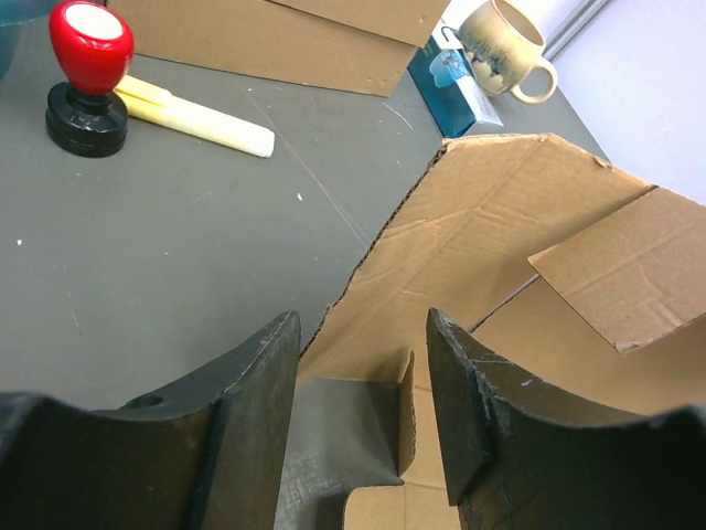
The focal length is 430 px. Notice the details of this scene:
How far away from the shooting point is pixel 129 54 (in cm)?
21.8

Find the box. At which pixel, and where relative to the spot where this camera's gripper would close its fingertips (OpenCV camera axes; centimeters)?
[519, 232], offset (6.4, -3.3, 2.4)

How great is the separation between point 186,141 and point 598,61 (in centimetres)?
74.7

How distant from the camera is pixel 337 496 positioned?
0.742 feet

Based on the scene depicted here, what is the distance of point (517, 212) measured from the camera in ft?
0.536

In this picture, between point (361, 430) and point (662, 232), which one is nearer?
point (662, 232)

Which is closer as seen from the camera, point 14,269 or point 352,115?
point 14,269

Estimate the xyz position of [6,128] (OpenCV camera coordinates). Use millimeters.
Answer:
(-195, -76, 236)

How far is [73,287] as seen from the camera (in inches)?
8.42

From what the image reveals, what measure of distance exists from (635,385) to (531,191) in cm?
17.0

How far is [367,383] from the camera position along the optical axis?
26.9 cm

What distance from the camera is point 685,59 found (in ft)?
2.106

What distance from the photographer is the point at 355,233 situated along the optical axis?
0.327 metres

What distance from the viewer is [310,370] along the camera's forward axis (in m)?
0.235

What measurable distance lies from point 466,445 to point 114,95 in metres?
0.271

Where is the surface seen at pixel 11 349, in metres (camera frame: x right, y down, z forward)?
(-0.154, 0.037, 0.189)

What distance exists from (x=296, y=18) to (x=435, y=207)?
25.8cm

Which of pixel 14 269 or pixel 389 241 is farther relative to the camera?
pixel 14 269
